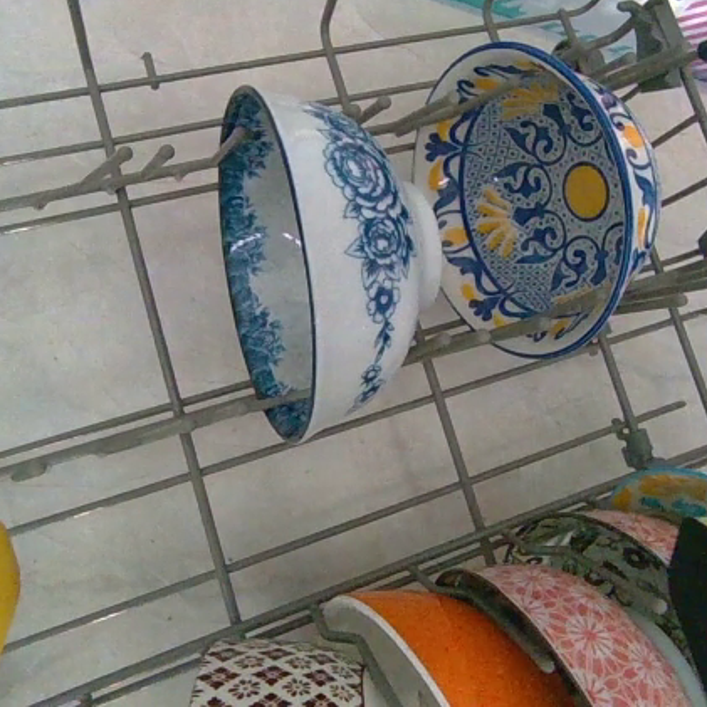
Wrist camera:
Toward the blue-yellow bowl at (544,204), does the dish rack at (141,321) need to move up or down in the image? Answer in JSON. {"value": "up"}
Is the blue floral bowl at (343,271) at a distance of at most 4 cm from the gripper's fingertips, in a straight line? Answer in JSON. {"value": false}
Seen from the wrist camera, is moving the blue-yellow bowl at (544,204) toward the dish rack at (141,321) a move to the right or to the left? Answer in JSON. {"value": "left"}
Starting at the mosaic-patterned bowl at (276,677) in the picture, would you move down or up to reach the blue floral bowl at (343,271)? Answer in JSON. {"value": "up"}
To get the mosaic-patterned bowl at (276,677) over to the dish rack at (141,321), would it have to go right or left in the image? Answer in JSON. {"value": "left"}
